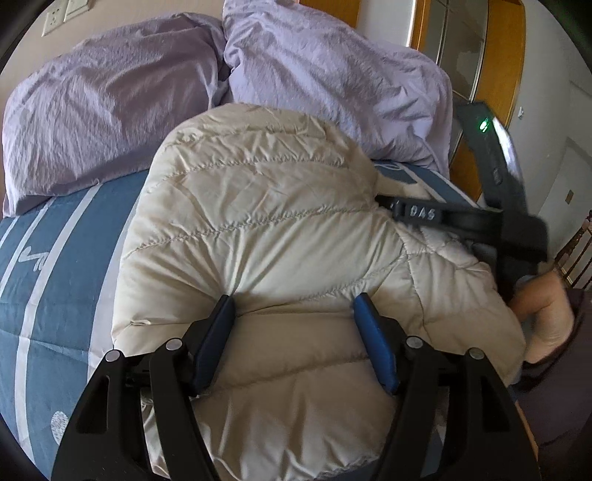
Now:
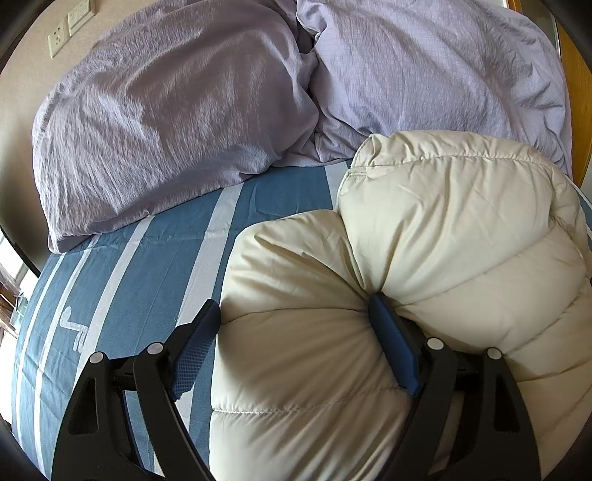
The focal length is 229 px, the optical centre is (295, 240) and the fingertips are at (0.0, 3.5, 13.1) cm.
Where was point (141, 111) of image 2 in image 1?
[113, 105]
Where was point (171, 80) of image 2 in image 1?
[136, 87]
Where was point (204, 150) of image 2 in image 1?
[147, 138]
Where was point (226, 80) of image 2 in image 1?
[169, 94]
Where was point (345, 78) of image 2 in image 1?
[241, 100]
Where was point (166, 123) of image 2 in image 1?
[127, 116]
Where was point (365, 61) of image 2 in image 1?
[255, 90]
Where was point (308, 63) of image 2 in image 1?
[221, 88]
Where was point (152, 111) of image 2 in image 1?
[120, 107]
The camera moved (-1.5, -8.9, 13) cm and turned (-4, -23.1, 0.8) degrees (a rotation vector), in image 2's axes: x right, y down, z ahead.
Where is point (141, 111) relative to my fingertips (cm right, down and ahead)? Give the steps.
Match in image 1: (113, 105)
Lens distortion: too large to triangulate
Estimated depth ≈ 17.7 cm
Right of the camera ≈ -16.8 cm
Down from the camera ≈ -14.0 cm
From the fingertips = (right, down, depth) - fingertips = (-16.8, -14.0, 17.7) - (0.0, 3.5, 13.1) = (-16.8, -17.5, 4.6) cm
Between the fingers? no
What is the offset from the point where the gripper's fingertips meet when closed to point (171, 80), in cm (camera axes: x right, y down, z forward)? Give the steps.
Match in image 1: (136, 87)
Lens distortion: too large to triangulate
Estimated depth ≈ 17.8 cm
Right of the camera ≈ -13.8 cm
Down from the camera ≈ -17.8 cm
From the fingertips = (right, down, depth) - fingertips = (-13.8, -17.8, 17.8) - (0.0, 3.5, 13.1) = (-13.8, -21.3, 4.7) cm
Between the fingers? no
